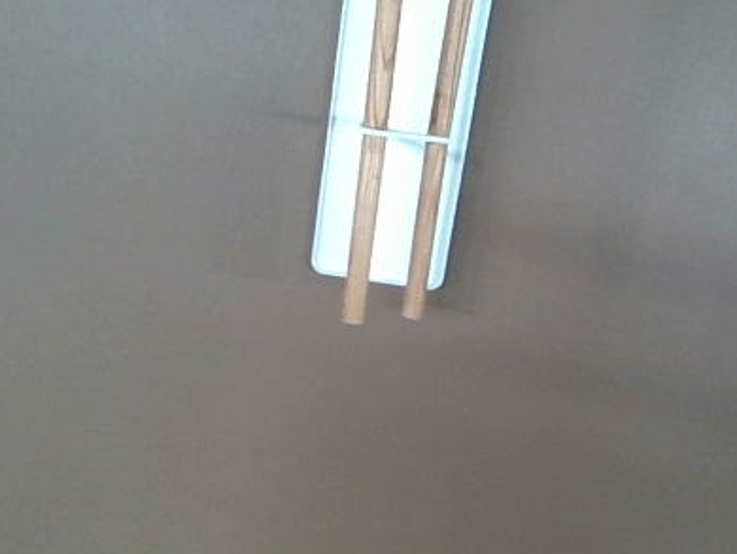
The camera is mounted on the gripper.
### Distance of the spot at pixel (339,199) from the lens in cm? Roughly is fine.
Approximately 57 cm

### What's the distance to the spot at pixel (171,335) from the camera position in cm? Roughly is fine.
Approximately 62 cm

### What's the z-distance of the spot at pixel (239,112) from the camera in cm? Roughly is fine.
Approximately 57 cm

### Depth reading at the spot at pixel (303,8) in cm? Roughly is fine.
Approximately 56 cm

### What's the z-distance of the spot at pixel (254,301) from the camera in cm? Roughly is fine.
Approximately 61 cm

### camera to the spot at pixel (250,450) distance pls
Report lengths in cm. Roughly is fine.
Approximately 64 cm

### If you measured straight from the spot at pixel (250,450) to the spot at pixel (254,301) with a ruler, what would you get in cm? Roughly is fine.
Approximately 13 cm

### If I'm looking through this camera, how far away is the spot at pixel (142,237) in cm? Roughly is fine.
Approximately 60 cm

